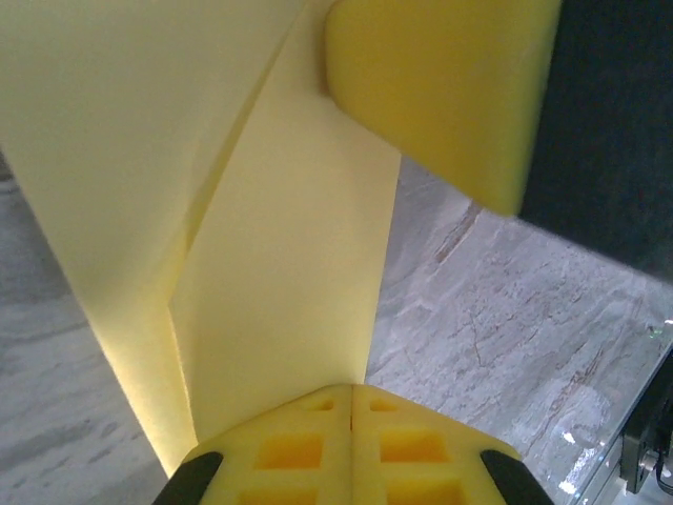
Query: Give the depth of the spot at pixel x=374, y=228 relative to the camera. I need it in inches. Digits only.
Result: 3.4
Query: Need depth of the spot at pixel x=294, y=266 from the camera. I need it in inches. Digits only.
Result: 3.0
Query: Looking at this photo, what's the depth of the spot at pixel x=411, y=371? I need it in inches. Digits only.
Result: 4.2
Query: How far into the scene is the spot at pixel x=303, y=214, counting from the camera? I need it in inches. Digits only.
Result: 2.9
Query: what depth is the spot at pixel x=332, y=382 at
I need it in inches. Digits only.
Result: 3.5
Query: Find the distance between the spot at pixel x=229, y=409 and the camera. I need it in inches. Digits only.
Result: 2.9
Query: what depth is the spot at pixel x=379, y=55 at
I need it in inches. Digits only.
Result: 2.3
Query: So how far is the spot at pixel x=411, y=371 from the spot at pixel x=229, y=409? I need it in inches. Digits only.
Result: 2.0
